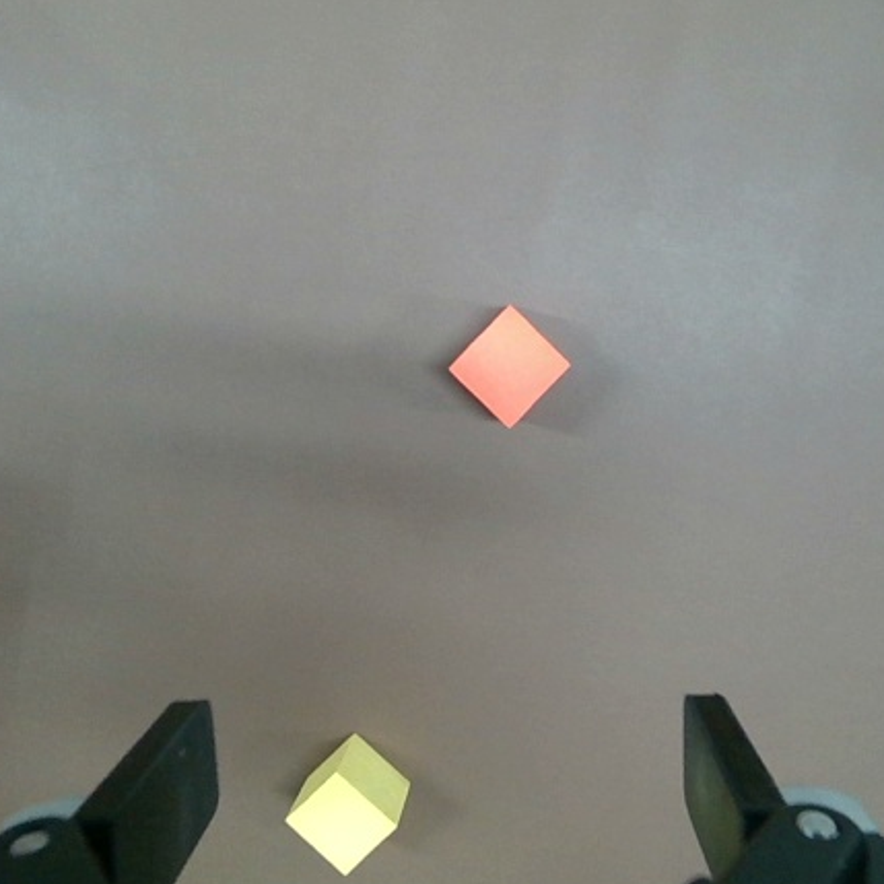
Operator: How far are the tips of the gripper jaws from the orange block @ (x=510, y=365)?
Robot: 15.5 inches
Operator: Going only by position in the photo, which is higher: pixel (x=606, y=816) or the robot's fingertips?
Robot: the robot's fingertips
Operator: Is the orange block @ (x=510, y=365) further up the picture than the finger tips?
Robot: yes
